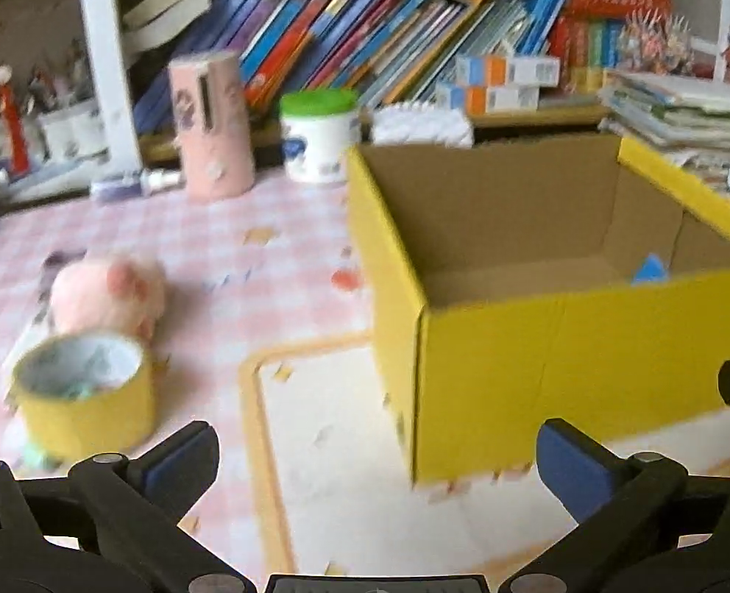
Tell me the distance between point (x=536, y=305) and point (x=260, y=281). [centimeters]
29.7 centimeters

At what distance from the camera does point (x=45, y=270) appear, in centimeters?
41.4 centimeters

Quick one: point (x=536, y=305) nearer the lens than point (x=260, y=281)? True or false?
True

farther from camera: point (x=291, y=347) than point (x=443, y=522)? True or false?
True

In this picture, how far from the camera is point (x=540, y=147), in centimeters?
42.6 centimeters

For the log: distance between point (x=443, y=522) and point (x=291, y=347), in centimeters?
18.0 centimeters

